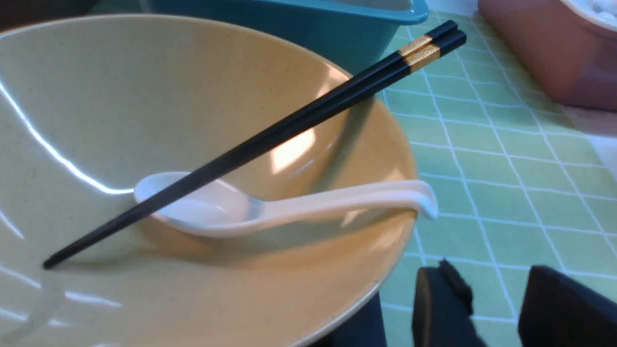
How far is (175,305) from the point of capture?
21.9 centimetres

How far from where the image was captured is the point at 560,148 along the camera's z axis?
0.39 meters

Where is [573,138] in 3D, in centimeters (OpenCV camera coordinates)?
(24.1, -3.2, 41.0)

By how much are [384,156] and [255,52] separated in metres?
0.11

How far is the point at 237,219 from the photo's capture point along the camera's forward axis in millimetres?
245

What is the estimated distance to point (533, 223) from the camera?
1.059ft

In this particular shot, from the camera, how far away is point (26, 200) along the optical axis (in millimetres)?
237

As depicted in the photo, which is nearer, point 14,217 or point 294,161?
point 14,217

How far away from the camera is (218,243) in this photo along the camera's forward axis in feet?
0.84

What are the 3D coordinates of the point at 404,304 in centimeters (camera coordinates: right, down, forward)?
(5.5, 7.5, 25.8)

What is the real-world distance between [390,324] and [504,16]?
43.2 cm

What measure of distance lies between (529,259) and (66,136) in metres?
0.30

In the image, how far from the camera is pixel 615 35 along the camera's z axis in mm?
386

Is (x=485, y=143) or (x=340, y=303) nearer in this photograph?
(x=340, y=303)

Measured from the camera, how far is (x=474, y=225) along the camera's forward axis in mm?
312

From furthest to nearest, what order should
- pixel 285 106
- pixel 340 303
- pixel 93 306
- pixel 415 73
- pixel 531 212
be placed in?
pixel 415 73
pixel 531 212
pixel 285 106
pixel 93 306
pixel 340 303

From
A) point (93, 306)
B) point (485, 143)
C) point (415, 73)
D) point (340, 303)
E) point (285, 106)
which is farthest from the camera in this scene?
point (415, 73)

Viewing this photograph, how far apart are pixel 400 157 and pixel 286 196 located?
7.8 cm

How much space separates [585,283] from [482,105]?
0.20 m

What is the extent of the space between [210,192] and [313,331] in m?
0.14

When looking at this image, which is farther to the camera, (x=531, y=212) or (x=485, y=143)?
(x=485, y=143)

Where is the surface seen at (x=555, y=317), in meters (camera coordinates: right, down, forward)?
(0.052, 0.030, 0.094)

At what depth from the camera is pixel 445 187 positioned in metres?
0.34
